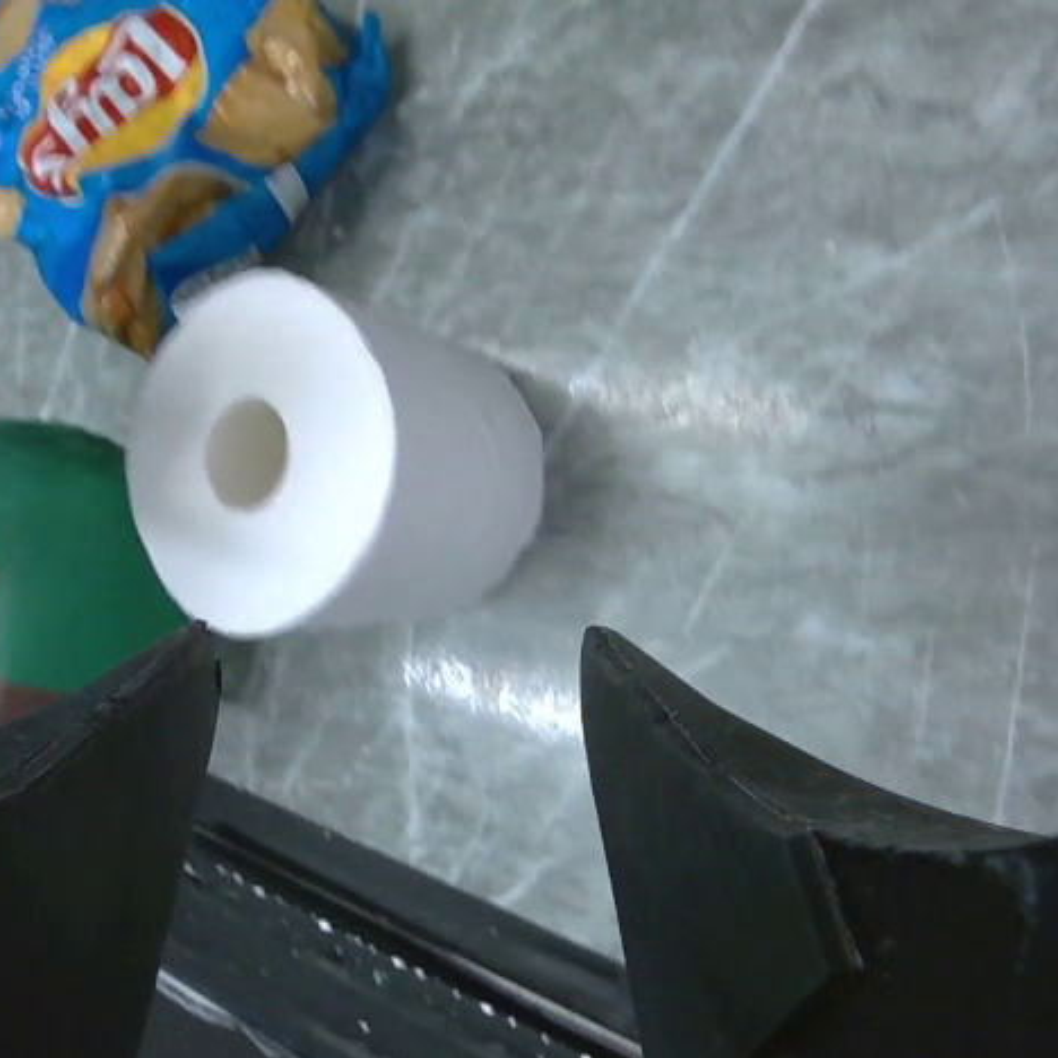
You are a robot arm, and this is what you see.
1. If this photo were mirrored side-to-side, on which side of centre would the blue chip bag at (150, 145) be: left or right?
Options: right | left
right
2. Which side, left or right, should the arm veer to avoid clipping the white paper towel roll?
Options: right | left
right
